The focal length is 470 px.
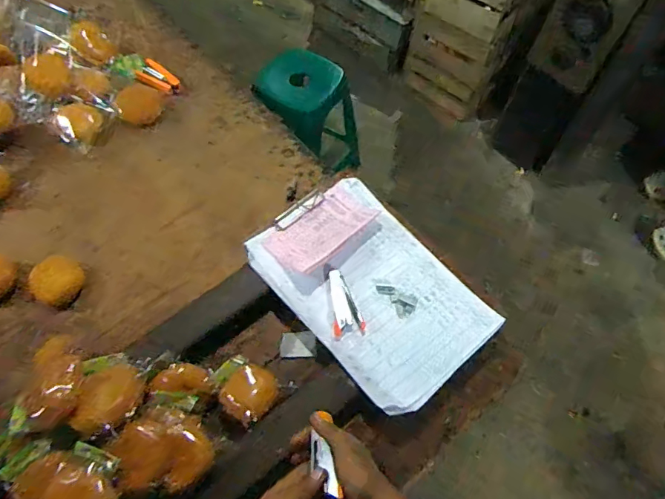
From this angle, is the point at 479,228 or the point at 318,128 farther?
the point at 479,228

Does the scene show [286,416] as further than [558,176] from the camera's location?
No

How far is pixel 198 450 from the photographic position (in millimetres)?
560

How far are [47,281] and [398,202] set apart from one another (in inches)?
60.96

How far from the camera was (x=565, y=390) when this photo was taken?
1.457 metres

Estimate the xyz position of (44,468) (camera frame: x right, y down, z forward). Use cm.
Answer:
(-31.6, 23.9, 51.5)

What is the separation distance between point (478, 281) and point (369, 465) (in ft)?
4.556

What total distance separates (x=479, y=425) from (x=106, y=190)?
1.197 m

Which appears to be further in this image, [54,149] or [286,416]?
[54,149]

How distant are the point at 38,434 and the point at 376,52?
6.486 ft

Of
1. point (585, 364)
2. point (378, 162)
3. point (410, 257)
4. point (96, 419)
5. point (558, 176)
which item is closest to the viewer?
point (96, 419)

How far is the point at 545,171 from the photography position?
1.835m

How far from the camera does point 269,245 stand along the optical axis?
0.705 m

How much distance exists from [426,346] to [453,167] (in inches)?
56.98

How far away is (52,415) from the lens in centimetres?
52.7

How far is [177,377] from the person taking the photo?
609 millimetres

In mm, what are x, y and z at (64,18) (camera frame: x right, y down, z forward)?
(-537, -462, 942)

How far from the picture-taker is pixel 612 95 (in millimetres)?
1625

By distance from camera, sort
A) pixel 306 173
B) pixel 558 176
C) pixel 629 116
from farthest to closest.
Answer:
pixel 558 176, pixel 629 116, pixel 306 173

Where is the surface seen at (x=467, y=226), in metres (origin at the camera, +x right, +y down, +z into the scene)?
(0.539, -0.090, 1.879)

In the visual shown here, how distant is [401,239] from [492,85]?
1340 mm

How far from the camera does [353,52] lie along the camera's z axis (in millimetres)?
2131

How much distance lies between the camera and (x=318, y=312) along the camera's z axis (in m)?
0.664
